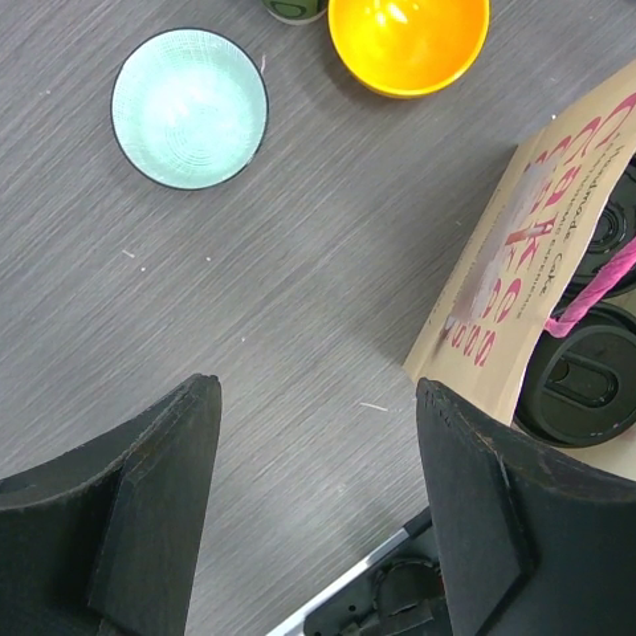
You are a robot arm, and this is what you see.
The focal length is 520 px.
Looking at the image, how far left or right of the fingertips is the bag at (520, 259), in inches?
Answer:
right 3.7 inches
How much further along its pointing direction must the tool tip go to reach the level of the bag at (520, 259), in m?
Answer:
approximately 0.094 metres
